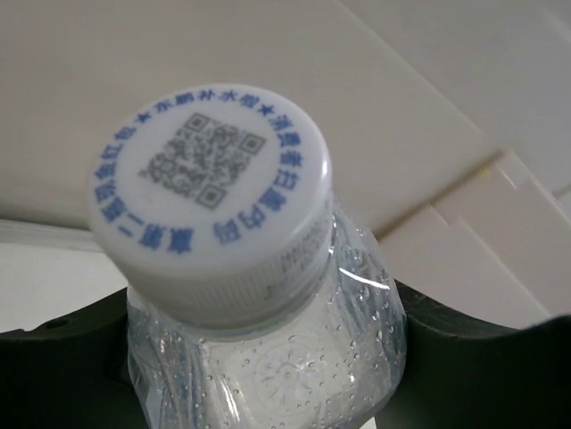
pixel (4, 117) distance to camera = 15.7 inches
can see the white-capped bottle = YES
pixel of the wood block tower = No wood block tower in view
